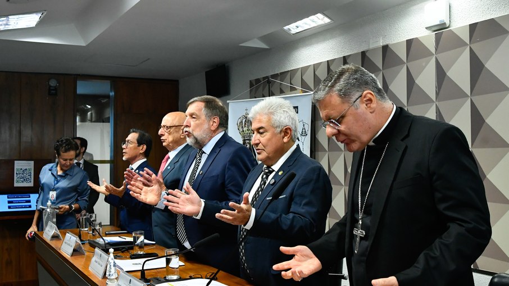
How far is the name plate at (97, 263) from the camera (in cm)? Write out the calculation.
Opposite edges: (103, 251), (95, 275)
Real span: about 12.6 cm
Span in the image = sqrt((103 - 95)^2 + (275 - 251)^2) = 25 px
Focal length: about 480 px
Depth = focal length * real span / span in the image = 480 * 12.6 / 25 = 241.9 cm
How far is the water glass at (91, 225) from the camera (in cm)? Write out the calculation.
Opposite edges: (93, 213), (92, 234)
Real span: about 16.2 cm
Span in the image = sqrt((93 - 92)^2 + (234 - 213)^2) = 21 px
Depth = focal length * real span / span in the image = 480 * 16.2 / 21 = 370.3 cm
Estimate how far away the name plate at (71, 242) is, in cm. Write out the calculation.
Opposite edges: (60, 249), (84, 249)
Real span: about 15.0 cm
Span in the image = 84 - 60 = 24 px
Depth = focal length * real span / span in the image = 480 * 15.0 / 24 = 300.0 cm
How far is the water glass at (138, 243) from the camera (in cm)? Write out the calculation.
Opposite edges: (138, 231), (138, 253)
Real span: about 13.7 cm
Span in the image = 253 - 231 = 22 px
Depth = focal length * real span / span in the image = 480 * 13.7 / 22 = 298.9 cm
